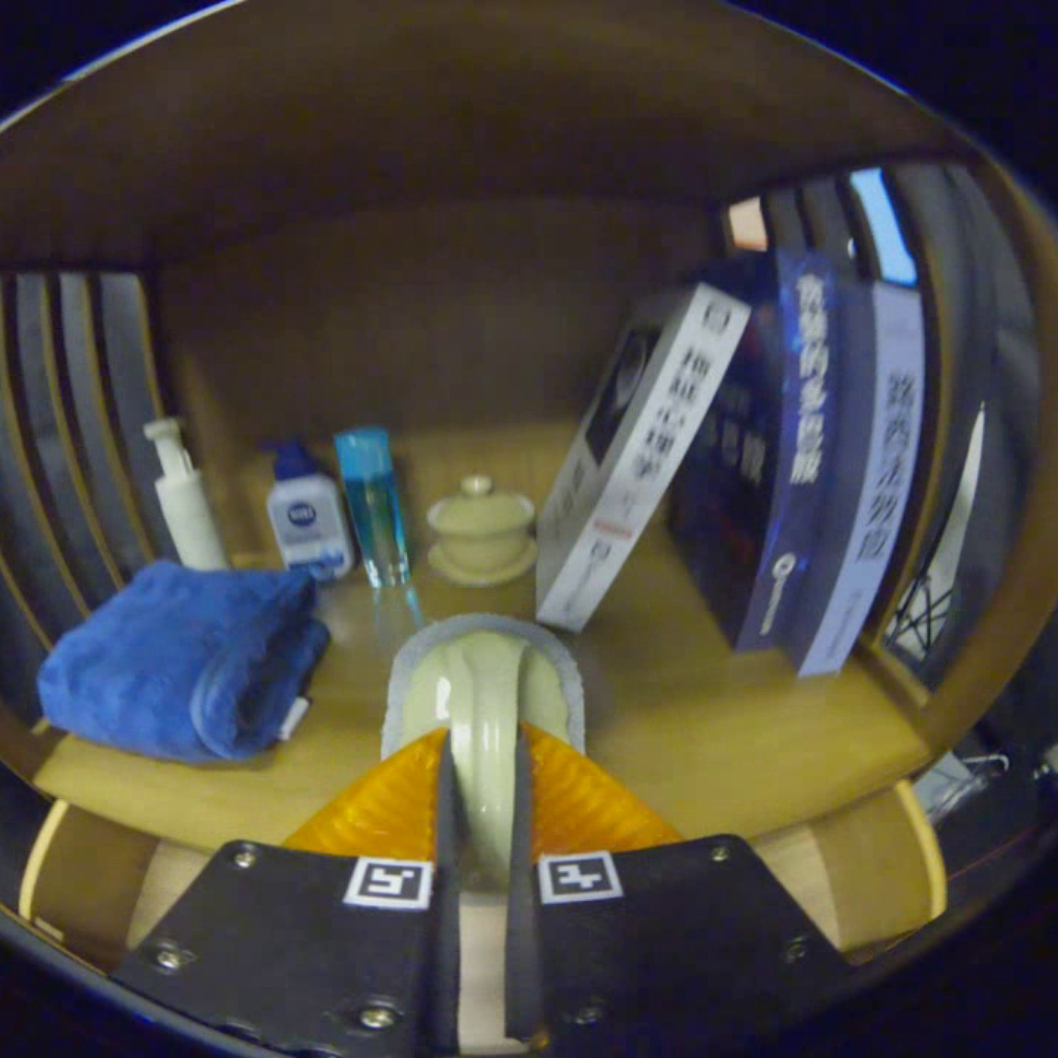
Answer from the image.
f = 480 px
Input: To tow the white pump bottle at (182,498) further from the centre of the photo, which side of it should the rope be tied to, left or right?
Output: left
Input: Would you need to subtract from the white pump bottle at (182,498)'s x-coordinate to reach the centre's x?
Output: no
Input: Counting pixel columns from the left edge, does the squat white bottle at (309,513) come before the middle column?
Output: yes
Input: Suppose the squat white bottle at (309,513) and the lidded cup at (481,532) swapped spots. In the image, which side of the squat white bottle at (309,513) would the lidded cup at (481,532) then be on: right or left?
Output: left
